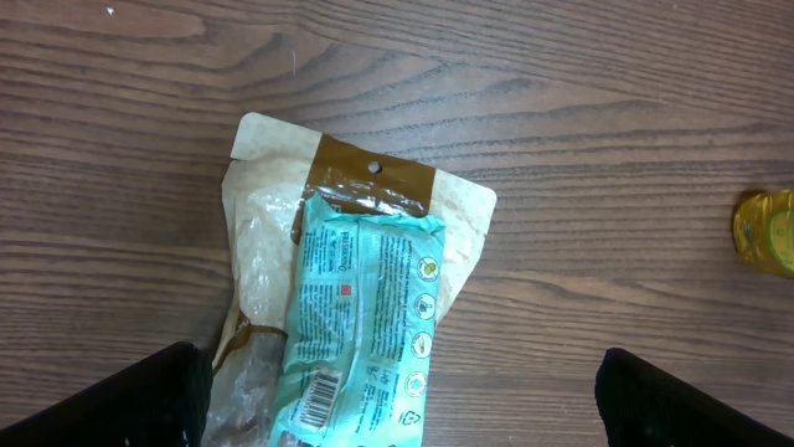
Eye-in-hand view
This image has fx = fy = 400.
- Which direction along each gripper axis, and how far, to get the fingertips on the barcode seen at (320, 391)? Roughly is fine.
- Left by 37 mm, down by 88 mm, forward by 70 mm
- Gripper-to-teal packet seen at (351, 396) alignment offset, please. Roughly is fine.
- Left by 22 mm, down by 91 mm
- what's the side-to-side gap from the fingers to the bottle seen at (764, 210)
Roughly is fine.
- Right by 247 mm
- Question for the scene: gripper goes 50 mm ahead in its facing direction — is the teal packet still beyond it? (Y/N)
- Y
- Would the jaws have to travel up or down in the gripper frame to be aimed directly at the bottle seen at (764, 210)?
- Down
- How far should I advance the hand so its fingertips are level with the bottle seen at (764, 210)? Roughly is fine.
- Approx. 175 mm
